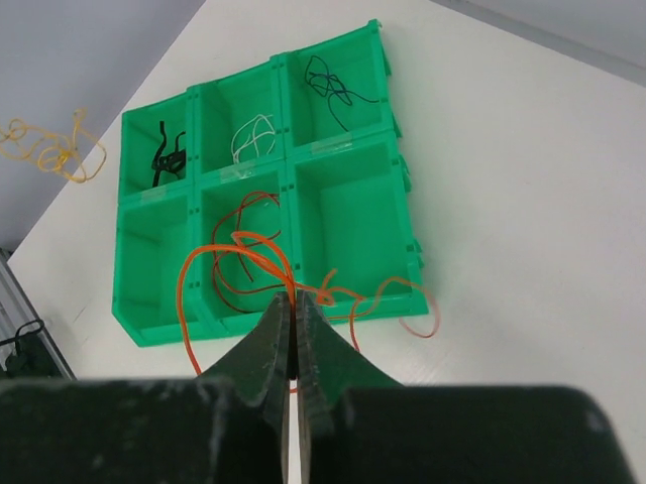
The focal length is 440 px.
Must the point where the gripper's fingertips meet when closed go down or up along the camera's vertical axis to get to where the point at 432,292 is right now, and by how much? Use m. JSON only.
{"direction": "down", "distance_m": 0.035}

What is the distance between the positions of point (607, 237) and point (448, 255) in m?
0.145

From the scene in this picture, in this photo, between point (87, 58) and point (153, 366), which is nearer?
point (153, 366)

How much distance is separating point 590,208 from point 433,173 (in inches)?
6.18

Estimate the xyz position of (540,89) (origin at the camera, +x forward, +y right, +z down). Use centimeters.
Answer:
(48.5, 23.5, -16.6)

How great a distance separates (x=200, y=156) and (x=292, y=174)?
131mm

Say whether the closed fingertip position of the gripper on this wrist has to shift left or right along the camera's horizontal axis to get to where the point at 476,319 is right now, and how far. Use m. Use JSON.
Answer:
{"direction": "right", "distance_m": 0.164}

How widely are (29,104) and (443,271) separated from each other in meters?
0.678

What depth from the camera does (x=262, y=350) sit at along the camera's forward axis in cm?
9.1

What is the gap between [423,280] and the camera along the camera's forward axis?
0.474 meters

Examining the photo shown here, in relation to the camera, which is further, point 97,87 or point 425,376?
point 97,87

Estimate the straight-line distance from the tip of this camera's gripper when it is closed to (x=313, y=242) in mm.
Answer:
329

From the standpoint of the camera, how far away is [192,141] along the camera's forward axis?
532 millimetres

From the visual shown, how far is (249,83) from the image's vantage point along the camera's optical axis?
1.930 feet

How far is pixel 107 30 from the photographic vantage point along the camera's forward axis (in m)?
0.688

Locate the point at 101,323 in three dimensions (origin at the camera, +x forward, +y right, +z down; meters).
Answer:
(0.613, -0.323, 0.118)

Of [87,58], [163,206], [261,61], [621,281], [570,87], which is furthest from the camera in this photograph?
[87,58]

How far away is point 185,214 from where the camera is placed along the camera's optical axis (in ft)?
1.857

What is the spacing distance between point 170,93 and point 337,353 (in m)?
0.692

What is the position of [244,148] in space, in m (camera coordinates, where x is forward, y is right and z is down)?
(0.593, -0.108, -0.128)

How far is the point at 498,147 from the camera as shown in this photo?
0.484 m

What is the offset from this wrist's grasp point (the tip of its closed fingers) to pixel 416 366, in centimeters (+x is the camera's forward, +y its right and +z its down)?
(30.5, 10.6, 11.0)

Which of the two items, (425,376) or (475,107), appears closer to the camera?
(425,376)

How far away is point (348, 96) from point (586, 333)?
0.371m

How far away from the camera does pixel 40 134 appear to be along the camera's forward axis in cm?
70.7

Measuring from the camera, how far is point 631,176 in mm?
433

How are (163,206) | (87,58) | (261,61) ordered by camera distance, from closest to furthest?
(163,206) < (261,61) < (87,58)
